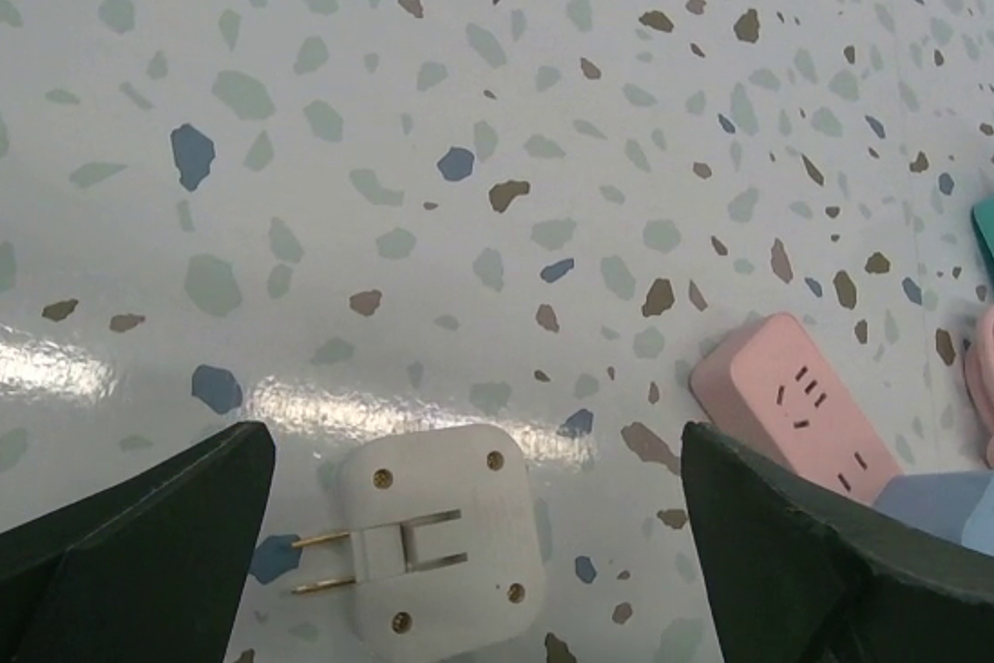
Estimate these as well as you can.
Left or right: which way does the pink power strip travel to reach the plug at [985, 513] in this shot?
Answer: right
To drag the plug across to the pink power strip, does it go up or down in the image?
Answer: up
